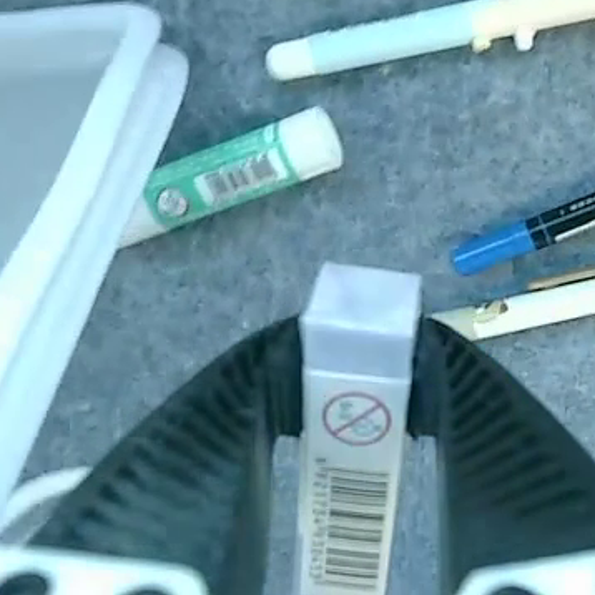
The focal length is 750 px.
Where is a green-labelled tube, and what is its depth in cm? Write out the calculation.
Location: (236, 178)
Endpoints: (212, 147), (234, 204)
Apparent span = √((234 - 212)² + (204 - 147)²) = 61 px
True span ≈ 1.9 cm
Depth = focal length × true span / apparent span = 750 × 1.9 / 61 = 23.4 cm
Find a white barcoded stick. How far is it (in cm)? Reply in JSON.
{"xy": [346, 497], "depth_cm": 13.0}
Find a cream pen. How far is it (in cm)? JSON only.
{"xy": [579, 293], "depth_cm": 23.0}
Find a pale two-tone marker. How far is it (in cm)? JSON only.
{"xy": [512, 14], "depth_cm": 21.5}
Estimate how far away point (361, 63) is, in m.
0.23
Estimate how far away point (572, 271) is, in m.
0.23
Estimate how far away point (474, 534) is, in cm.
8.3
